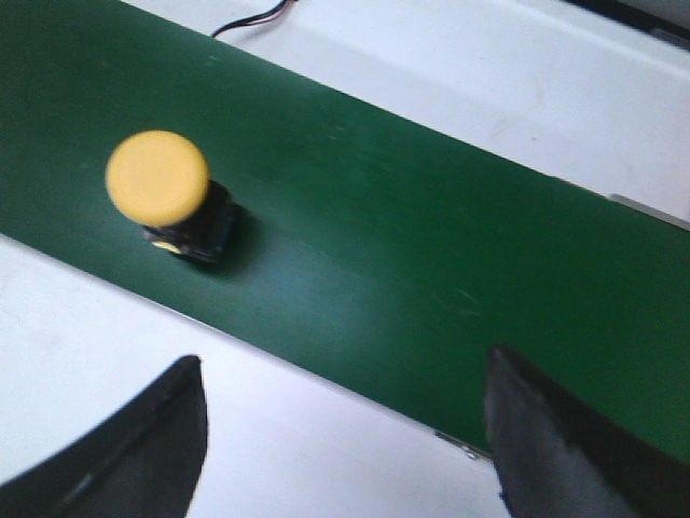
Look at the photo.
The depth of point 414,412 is 10.2 in.
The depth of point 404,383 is 10.4 in.
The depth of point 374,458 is 12.6 in.
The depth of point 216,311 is 10.6 in.
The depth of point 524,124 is 14.7 in.
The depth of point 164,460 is 3.5 in.
